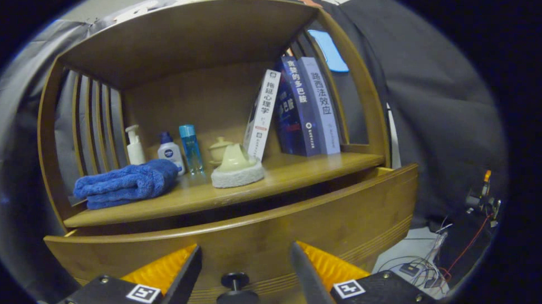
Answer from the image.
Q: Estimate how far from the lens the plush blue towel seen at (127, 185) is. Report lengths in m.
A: 0.202 m
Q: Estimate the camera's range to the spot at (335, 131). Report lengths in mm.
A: 365 mm
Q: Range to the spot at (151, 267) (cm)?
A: 7.4 cm
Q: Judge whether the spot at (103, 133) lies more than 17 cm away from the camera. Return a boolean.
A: true
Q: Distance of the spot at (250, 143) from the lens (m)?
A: 0.384 m
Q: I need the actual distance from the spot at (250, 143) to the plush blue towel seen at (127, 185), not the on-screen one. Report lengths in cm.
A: 25.5 cm
